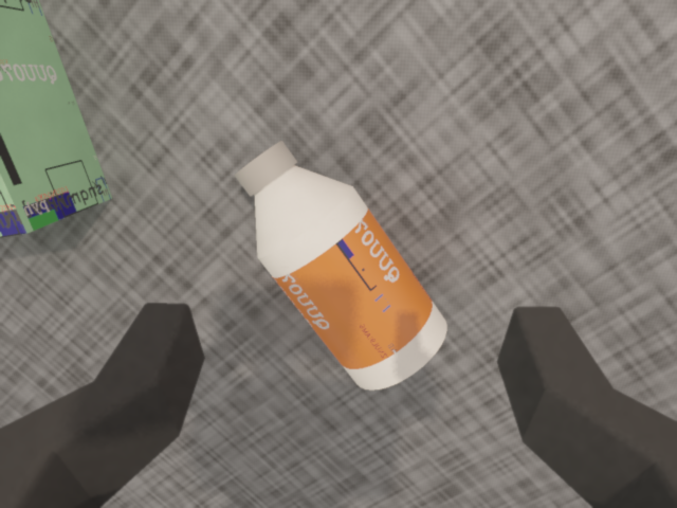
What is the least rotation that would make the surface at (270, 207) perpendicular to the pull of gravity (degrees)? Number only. 37
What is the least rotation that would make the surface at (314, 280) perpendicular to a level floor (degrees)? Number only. 84
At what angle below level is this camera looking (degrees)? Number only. 67
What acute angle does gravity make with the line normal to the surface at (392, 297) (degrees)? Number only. 44
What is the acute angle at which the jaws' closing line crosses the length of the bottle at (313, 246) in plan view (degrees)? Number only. 55
